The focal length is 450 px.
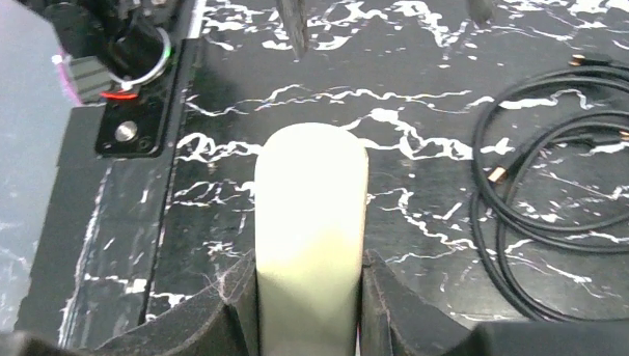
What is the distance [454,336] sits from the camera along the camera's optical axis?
0.239 feet

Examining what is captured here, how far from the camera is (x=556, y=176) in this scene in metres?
0.314

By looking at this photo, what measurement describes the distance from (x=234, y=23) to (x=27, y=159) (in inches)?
9.64

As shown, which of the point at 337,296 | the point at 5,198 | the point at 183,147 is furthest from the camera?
the point at 5,198

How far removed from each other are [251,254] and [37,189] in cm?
38.9

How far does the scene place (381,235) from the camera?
333mm

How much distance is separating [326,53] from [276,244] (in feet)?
1.046

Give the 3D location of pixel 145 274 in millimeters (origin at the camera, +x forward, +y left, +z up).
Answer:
(377, 141, -81)

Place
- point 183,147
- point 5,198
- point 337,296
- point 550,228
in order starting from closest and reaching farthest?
point 337,296 < point 550,228 < point 183,147 < point 5,198

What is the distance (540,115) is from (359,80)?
0.146 m

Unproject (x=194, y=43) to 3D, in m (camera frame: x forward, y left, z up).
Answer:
(0.453, 0.116, 0.131)

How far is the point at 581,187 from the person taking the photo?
1.005 ft

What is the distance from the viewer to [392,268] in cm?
32.2

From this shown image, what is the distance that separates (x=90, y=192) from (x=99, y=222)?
0.032m

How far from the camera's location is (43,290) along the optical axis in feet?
1.300

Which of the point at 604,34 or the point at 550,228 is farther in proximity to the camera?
the point at 604,34

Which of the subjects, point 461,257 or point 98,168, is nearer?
point 461,257

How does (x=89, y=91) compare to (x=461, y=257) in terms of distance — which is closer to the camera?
(x=461, y=257)

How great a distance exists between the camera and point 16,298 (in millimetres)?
401

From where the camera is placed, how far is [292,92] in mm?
401

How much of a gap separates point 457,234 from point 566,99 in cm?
13.3

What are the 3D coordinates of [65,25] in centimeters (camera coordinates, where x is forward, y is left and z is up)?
(35.3, 18.7, 11.5)

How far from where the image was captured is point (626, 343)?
0.103 feet
